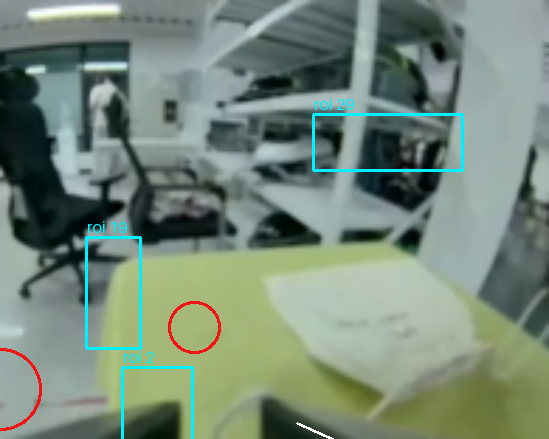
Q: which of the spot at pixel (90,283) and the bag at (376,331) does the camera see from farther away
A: The spot at pixel (90,283)
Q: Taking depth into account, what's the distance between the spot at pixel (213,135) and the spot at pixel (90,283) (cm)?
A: 418.1cm
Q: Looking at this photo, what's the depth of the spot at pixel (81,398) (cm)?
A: 70.0cm
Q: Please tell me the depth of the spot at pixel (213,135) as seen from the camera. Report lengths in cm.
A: 507.9cm
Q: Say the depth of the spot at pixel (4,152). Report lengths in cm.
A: 92.7cm
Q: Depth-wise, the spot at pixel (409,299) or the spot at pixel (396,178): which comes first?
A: The spot at pixel (409,299)
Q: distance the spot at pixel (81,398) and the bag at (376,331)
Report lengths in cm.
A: 99.7cm
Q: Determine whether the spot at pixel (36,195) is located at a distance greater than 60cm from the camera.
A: Yes
